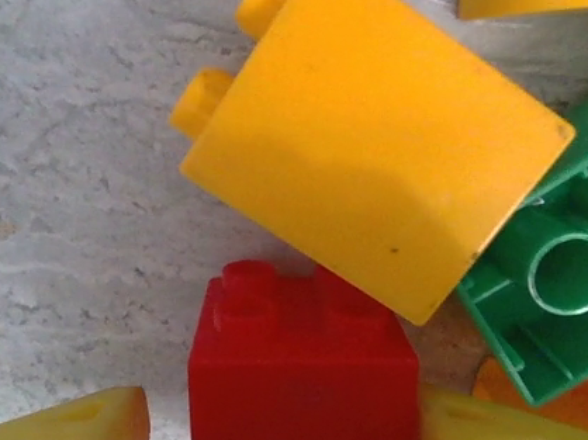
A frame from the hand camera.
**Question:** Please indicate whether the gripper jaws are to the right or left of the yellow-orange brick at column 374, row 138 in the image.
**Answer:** Left

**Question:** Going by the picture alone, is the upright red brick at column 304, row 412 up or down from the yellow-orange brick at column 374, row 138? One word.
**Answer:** Down

